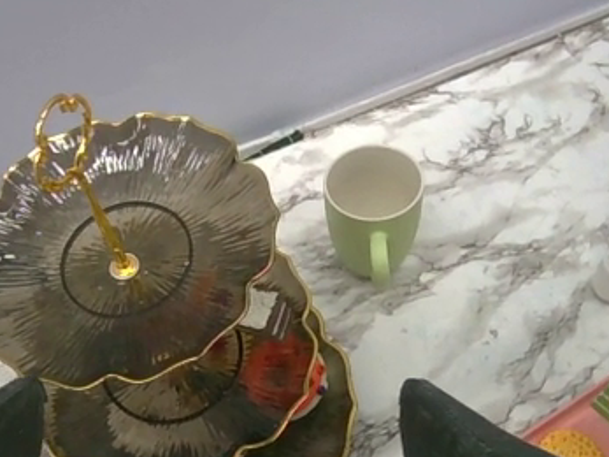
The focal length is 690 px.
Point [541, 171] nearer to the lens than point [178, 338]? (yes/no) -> No.
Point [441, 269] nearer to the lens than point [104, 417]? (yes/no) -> No.
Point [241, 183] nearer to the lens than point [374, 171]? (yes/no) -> Yes.
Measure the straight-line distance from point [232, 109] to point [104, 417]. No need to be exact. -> 38 centimeters.
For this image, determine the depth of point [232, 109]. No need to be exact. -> 72 centimeters.
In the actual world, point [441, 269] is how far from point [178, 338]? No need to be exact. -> 35 centimeters.
